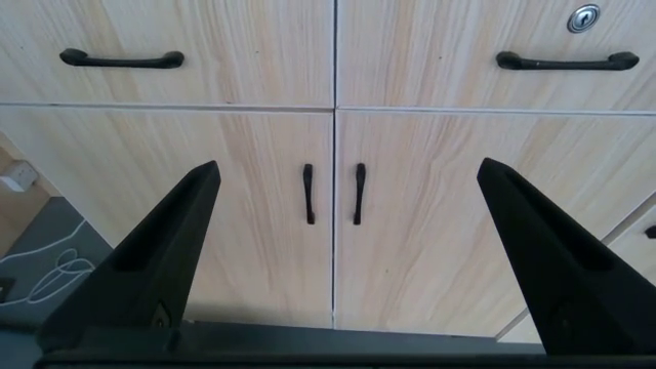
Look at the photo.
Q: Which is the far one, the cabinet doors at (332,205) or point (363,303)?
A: Checking the cabinet doors at (332,205) against point (363,303), the farther from the camera turns out to be point (363,303).
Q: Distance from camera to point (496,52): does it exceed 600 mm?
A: no
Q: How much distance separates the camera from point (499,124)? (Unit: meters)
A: Point (499,124) lies at roughly 0.420 m from the camera.
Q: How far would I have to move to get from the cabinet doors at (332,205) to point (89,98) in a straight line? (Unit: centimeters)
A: Between the cabinet doors at (332,205) and point (89,98), the distance is 34.8 cm.
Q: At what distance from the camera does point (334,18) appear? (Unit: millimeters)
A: In camera coordinates, point (334,18) has a depth of 329 mm.
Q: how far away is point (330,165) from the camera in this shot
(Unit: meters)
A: The range from the camera to point (330,165) is 0.467 m.
